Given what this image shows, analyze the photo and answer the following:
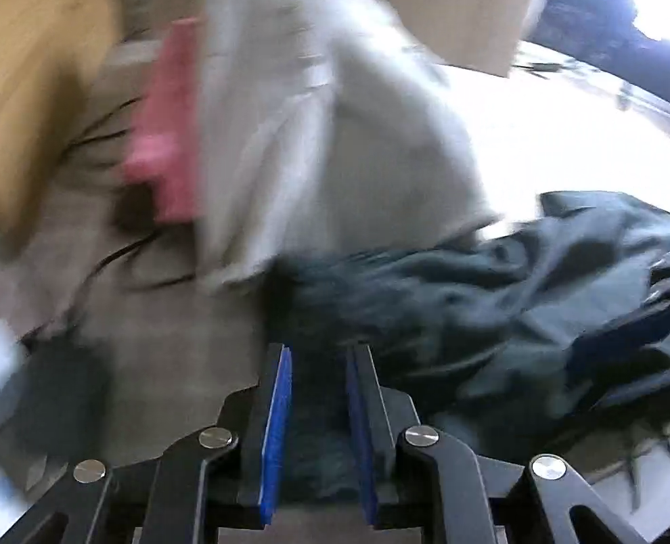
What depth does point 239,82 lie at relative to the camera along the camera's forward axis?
8.49 inches

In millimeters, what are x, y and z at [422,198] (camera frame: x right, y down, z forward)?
(56, -46, 260)

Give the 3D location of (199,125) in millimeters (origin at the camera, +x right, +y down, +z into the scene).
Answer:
(-77, -82, 216)

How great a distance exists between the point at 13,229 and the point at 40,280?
5.4 centimetres

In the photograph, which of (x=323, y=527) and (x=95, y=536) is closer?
(x=95, y=536)

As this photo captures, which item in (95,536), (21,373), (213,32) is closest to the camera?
(95,536)

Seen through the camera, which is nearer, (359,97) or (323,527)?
(323,527)

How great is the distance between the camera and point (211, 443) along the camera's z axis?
0.072 meters

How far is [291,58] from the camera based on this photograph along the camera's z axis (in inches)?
9.02

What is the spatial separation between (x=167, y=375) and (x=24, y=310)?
0.097 meters

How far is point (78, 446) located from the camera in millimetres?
158

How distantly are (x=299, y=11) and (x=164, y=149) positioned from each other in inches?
5.17

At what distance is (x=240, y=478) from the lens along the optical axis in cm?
6.8

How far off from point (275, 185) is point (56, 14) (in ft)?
0.902

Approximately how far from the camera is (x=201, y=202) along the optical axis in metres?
0.224

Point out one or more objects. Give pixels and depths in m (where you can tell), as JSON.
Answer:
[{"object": "bed", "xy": [562, 113], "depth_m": 0.473}, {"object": "crumpled garment", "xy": [495, 302]}]

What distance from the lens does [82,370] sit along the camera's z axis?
179mm

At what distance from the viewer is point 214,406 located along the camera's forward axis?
0.191 meters
